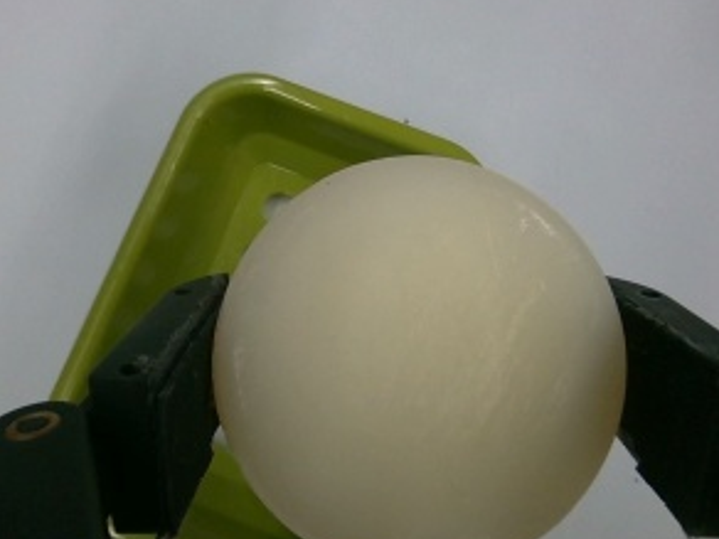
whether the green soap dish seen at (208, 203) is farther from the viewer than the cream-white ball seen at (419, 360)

Yep

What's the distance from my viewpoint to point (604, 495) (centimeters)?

Close to 16.8 cm.

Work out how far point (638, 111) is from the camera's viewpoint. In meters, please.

Point (638, 111) sits about 0.190 m away.

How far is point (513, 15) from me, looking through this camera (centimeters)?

19.7 cm or so.

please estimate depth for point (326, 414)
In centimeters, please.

It's about 7.6 cm away.

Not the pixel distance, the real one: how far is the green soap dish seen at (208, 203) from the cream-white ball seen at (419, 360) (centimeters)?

Estimated: 11.4 cm.

